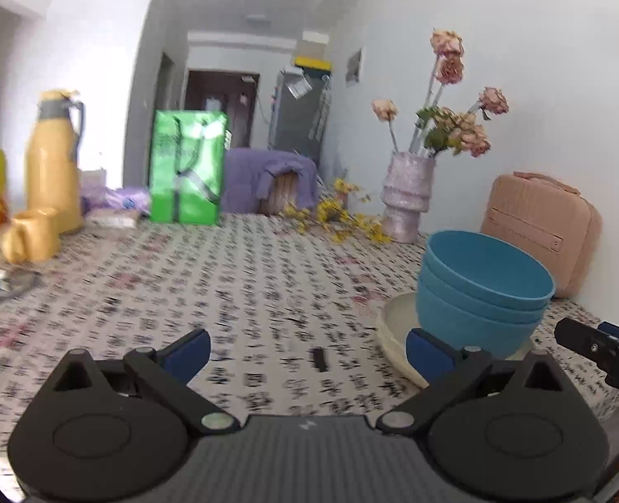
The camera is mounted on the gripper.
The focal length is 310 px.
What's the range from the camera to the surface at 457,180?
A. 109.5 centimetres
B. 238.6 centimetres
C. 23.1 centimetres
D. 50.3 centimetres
A
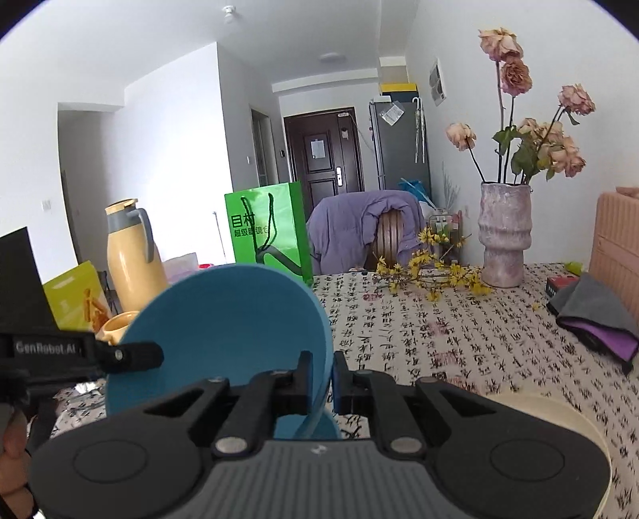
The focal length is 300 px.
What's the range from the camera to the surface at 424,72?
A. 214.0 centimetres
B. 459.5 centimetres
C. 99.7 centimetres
A
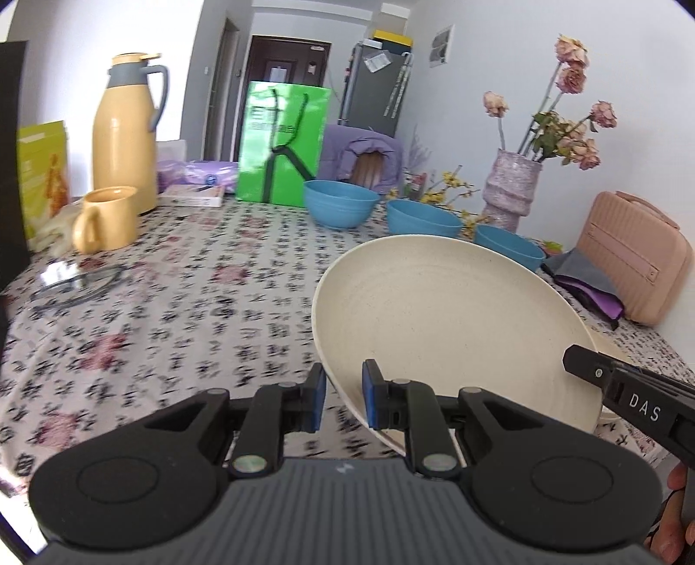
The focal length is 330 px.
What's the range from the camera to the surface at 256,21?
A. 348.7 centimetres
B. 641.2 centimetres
A
